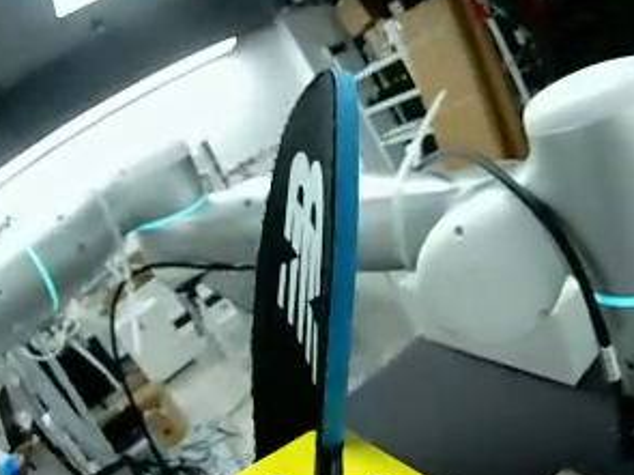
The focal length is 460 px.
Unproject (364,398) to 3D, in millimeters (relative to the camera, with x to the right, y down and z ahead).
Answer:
(90, 308, 830)

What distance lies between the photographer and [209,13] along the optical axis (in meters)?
4.58

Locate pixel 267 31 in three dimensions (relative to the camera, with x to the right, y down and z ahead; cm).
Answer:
(-58.4, -241.6, 492.0)

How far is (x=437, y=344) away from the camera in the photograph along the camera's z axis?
86.5cm

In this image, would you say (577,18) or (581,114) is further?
(577,18)

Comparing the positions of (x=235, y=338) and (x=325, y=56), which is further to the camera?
(x=325, y=56)

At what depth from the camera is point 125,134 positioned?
434.8 centimetres

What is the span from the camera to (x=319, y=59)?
201.21 inches

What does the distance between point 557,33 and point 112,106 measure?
4220 mm

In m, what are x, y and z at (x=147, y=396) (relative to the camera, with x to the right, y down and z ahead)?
(-1.147, 1.047, 2.768)

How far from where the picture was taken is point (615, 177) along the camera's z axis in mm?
181

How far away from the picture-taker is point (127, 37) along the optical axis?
426.8 cm

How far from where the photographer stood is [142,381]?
3.51 m

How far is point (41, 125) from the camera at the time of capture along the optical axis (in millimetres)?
4007

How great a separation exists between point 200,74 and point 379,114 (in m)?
2.10

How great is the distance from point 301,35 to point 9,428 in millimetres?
4868

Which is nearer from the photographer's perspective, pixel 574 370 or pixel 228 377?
pixel 574 370

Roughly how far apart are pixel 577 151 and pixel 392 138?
504.1 centimetres

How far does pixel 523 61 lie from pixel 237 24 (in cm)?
315.5

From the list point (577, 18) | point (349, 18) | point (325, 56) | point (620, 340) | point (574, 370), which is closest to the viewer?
point (620, 340)

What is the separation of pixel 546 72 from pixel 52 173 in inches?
182.18

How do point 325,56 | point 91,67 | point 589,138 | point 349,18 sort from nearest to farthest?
point 589,138 < point 91,67 < point 349,18 < point 325,56

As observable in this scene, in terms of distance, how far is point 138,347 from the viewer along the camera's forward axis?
11.372 ft
